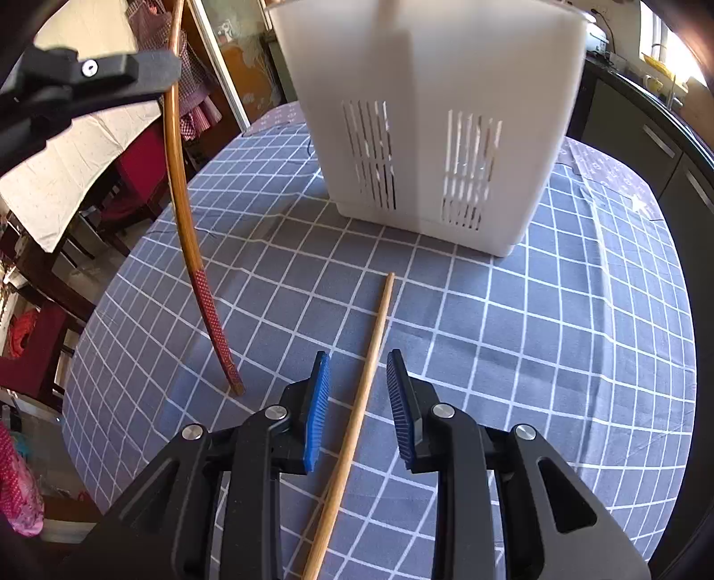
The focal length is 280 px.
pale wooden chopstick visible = Yes
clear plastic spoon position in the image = Clear plastic spoon not found
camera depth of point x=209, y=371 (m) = 0.158
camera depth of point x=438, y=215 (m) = 0.157
